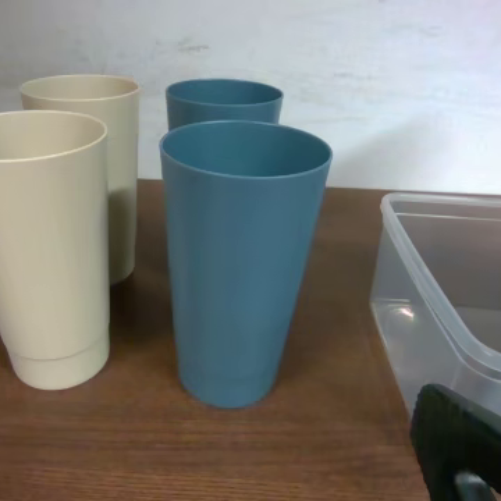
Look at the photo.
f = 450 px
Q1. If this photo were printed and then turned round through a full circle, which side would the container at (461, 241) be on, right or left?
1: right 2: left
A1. 1

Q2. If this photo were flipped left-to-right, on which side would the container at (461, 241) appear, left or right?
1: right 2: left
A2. 2

